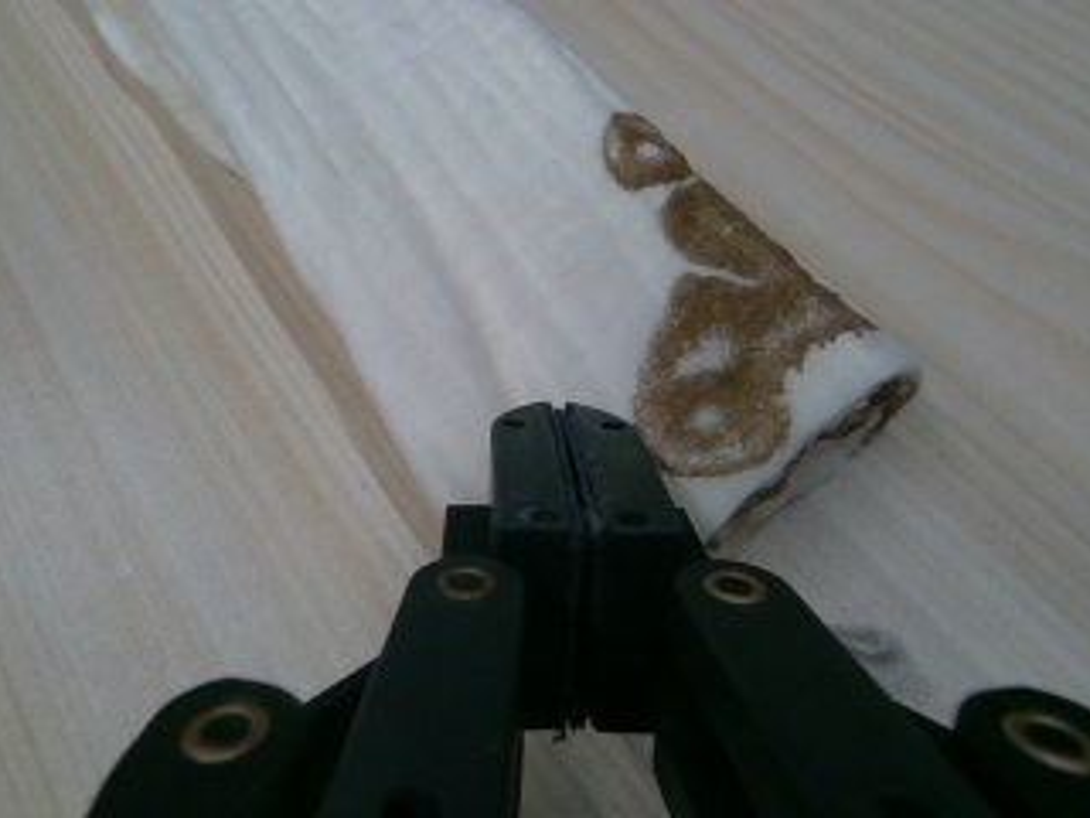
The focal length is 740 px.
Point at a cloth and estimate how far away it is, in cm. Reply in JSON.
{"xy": [529, 267], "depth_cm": 12.4}
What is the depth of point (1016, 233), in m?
0.137
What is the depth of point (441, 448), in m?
0.112
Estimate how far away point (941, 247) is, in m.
0.137
